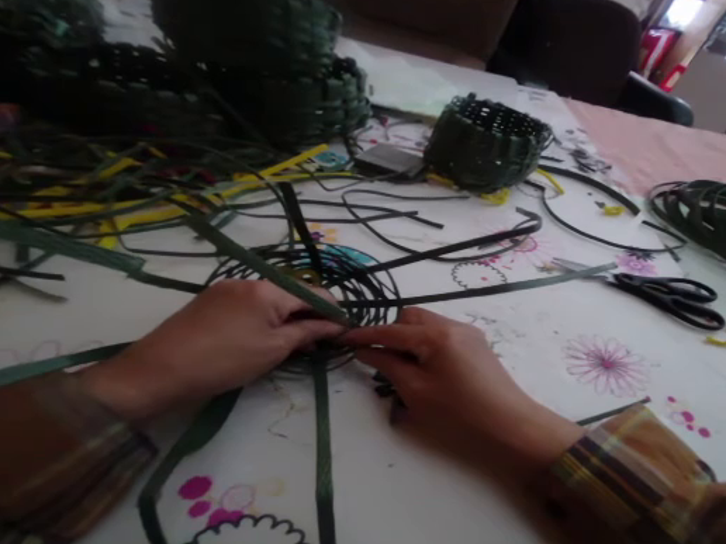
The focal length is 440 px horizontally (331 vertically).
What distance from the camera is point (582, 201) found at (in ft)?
1.89

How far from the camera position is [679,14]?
166.97 inches

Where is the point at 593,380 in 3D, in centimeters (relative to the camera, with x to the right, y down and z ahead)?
(18.6, 11.7, 32.0)

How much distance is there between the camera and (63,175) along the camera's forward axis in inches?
17.82

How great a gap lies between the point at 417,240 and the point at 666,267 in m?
0.31

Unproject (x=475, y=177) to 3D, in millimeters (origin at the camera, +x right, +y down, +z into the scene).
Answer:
(144, -158, 538)

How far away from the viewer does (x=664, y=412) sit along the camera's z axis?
29.6 cm

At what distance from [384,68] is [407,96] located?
0.555ft

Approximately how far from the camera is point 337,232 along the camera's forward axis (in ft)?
1.50

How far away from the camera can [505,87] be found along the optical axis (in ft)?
3.25

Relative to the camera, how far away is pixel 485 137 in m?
0.49

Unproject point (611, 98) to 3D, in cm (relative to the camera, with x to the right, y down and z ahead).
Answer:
(91.6, -85.9, 147.4)

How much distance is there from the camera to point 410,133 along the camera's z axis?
69.2 cm

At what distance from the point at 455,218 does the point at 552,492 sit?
1.234 feet

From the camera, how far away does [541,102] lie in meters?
0.95
